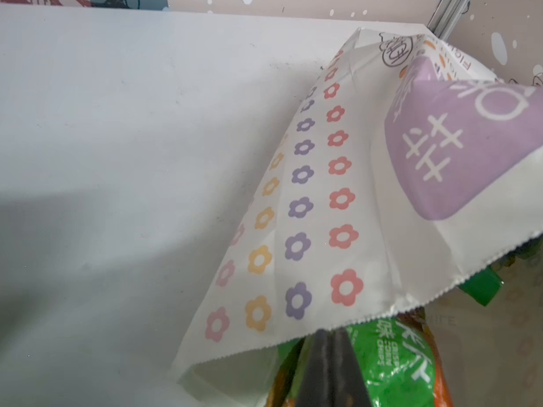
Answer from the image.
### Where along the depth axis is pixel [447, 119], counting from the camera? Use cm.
9.9

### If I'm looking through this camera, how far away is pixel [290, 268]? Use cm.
13.4

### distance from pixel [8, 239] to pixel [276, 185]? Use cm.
19.0

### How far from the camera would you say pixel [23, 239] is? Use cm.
24.0

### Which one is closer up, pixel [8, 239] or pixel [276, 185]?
pixel [276, 185]

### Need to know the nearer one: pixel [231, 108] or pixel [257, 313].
pixel [257, 313]

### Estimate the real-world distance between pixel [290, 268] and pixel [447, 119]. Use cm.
8.7

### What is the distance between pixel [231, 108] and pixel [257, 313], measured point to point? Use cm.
25.2

